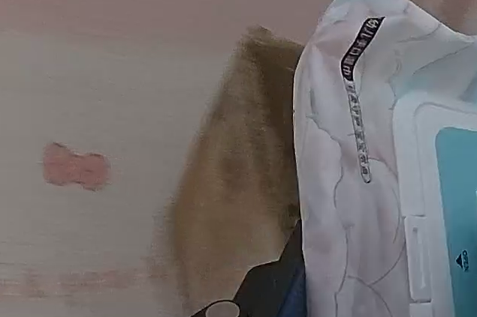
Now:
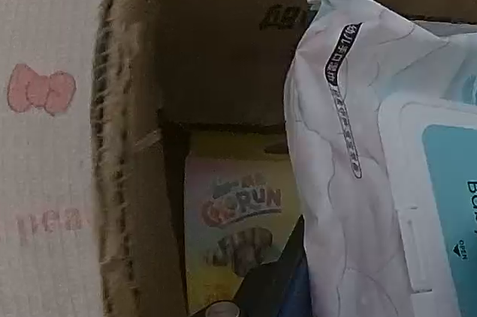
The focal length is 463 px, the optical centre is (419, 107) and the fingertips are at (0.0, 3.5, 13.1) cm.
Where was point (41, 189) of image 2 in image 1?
[80, 254]
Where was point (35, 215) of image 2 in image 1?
[77, 276]
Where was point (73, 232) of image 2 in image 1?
[114, 292]
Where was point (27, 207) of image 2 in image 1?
[67, 268]
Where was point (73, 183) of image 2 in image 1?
[111, 250]
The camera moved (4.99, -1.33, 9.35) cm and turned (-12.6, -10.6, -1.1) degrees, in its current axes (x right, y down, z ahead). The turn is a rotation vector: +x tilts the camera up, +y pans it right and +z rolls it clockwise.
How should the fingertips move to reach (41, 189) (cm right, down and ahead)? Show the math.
Match in image 1: (80, 254)
Lens distortion: too large to triangulate
Estimated depth ≈ 22.1 cm
Right of the camera ≈ -24.4 cm
Down from the camera ≈ 5.3 cm
From the fingertips = (right, down, depth) − fingertips = (-24.4, 5.3, 22.1) − (0.0, 3.5, 13.1) = (-24.4, 1.8, 9.0) cm
Would closing now pinch that exact spot? no
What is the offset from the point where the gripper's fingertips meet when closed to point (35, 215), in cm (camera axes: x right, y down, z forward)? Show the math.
Match in image 1: (77, 276)
Lens distortion: too large to triangulate
Estimated depth ≈ 21.2 cm
Right of the camera ≈ -24.3 cm
Down from the camera ≈ 6.9 cm
From the fingertips = (right, down, depth) − fingertips = (-24.3, 6.9, 21.2) − (0.0, 3.5, 13.1) = (-24.3, 3.4, 8.1) cm
Would closing now pinch that exact spot? no
